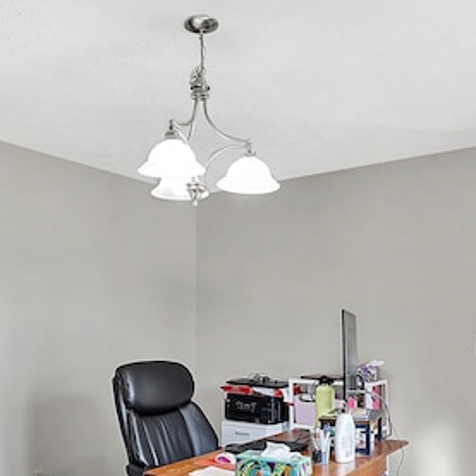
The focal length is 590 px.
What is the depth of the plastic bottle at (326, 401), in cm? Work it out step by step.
Opposite edges: (323, 375), (322, 417)
Actual size ≈ 19.4 cm
Size in pixels = √((323 - 322)² + (417 - 375)²) = 42 px
Depth = focal length · actual size / size in pixels = 590 · 19.4 / 42 = 272.5 cm
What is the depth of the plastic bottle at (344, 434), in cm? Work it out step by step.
Opposite edges: (344, 410), (344, 463)
Actual size ≈ 22.8 cm
Size in pixels = 463 - 410 = 53 px
Depth = focal length · actual size / size in pixels = 590 · 22.8 / 53 = 253.8 cm
